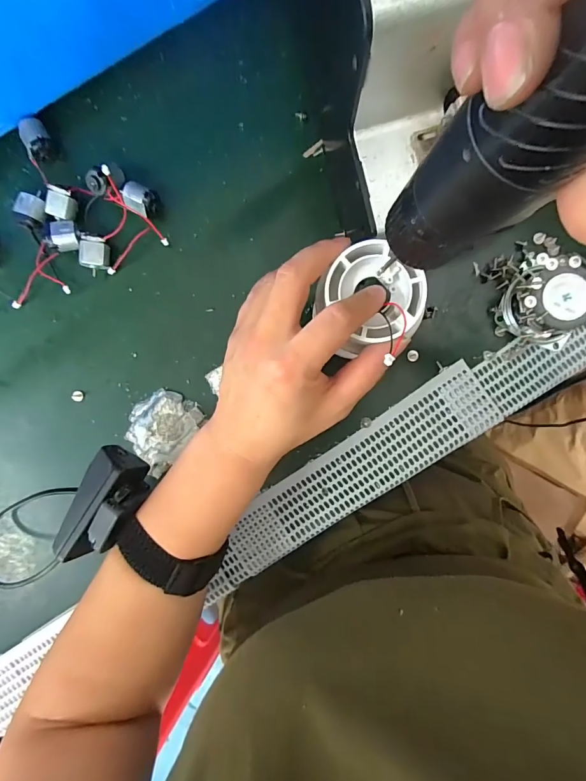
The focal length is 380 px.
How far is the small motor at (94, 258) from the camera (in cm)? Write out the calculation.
Edges: (94, 236), (94, 276)
Physical size ~ 2.9 cm
Size in the image = 276 - 236 = 40 px
Depth = focal length * physical size / size in the image = 380 * 2.9 / 40 = 27.6 cm
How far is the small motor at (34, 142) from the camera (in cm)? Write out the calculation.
Edges: (24, 117), (45, 160)
Physical size ~ 3.3 cm
Size in the image = sqrt((45 - 24)**2 + (160 - 117)**2) = 48 px
Depth = focal length * physical size / size in the image = 380 * 3.3 / 48 = 26.1 cm
